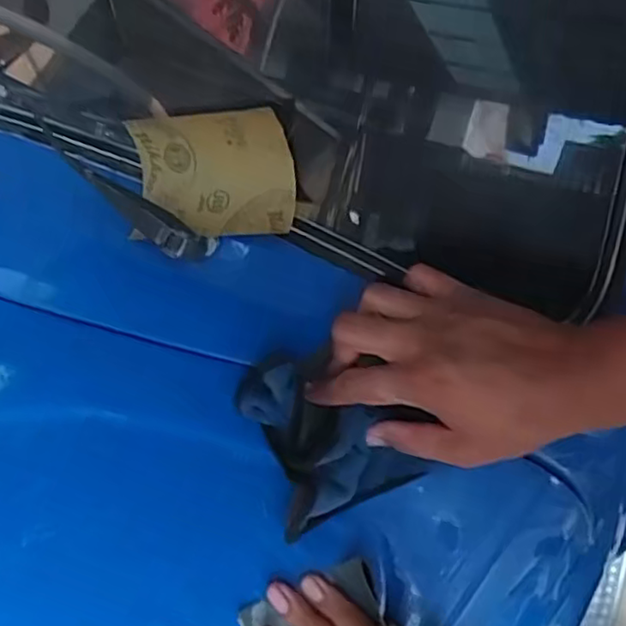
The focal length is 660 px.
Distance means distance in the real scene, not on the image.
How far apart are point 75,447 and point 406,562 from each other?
25.9 centimetres

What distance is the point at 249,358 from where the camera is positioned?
1.684ft

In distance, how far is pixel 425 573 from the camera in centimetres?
46.6

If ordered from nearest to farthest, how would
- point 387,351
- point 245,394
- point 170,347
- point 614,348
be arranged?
1. point 614,348
2. point 387,351
3. point 245,394
4. point 170,347

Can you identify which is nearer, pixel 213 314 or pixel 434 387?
pixel 434 387

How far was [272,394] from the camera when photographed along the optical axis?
46.9 cm

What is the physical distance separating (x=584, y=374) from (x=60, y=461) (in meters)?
0.373

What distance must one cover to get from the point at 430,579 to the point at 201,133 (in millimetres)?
373

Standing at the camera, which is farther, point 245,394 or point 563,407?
point 245,394

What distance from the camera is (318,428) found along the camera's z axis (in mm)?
464

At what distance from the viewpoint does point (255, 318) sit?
0.520 meters

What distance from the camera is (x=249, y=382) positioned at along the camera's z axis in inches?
18.76

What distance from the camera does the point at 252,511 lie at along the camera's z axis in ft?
1.572

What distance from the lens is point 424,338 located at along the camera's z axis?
41.5 cm

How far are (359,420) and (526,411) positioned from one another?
113 millimetres

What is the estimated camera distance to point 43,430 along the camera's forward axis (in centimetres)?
50.8

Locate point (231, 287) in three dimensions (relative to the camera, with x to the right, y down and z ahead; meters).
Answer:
(-0.065, -0.020, 0.526)

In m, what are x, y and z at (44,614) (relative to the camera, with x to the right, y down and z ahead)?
(-0.187, 0.210, 0.462)

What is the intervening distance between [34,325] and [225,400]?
6.78 inches

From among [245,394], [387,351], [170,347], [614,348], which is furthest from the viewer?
[170,347]

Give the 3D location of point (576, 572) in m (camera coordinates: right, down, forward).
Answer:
(0.196, 0.193, 0.495)

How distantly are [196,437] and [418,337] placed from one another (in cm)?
18.8

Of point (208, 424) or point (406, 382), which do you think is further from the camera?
point (208, 424)
